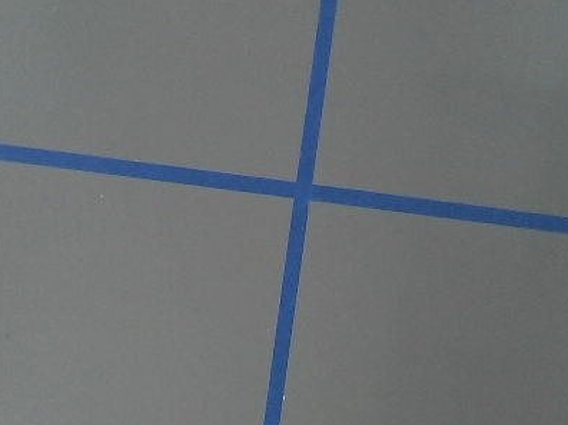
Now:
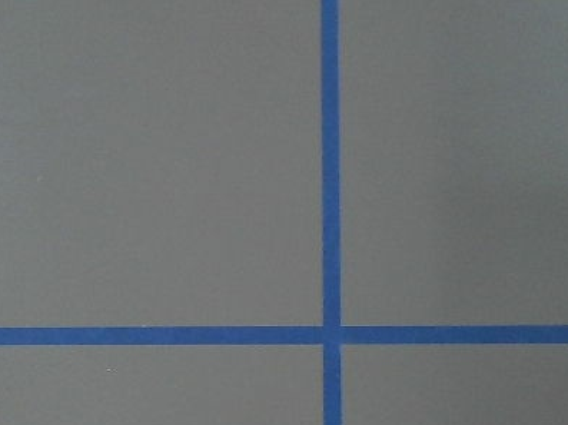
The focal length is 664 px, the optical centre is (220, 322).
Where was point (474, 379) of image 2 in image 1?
[421, 246]
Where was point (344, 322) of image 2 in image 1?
[315, 181]
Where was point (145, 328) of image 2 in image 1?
[138, 162]
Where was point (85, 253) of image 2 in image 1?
[91, 86]
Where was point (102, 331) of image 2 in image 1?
[99, 160]
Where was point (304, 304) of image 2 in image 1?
[282, 160]
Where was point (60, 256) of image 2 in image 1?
[68, 86]
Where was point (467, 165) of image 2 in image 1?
[450, 50]
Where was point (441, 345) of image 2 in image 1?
[398, 212]
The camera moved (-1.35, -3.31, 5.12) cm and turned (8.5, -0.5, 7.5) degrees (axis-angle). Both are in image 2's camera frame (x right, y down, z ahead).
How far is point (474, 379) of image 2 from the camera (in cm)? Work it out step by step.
In image 1: (421, 246)
Lens distortion: small
Corrected for the turn = (421, 246) rotated by (-8.5, 0.5, -7.5) degrees = (420, 319)
Disparity in y = 319 - 379 = -60 px
Pixels from centre = 319 - 322 = -3 px
Depth = (focal length · move down - pixels from centre · move ahead) / disparity = (664 · (-3.31) - (-3) · 5.12) / (-60) = (-2197.84 - (-15.36)) / (-60) = -2182.48 / (-60) = 36.4 cm
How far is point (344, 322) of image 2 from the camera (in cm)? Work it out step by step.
In image 1: (315, 181)
Lens distortion: small
Corrected for the turn = (315, 181) rotated by (-8.5, 0.5, -7.5) degrees = (306, 270)
Disparity in y = 270 - 322 = -52 px
Pixels from centre = 270 - 322 = -52 px
Depth = (focal length · move down - pixels from centre · move ahead) / disparity = (664 · (-3.31) - (-52) · 5.12) / (-52) = (-2197.84 - (-266.24)) / (-52) = -1931.6 / (-52) = 37.1 cm
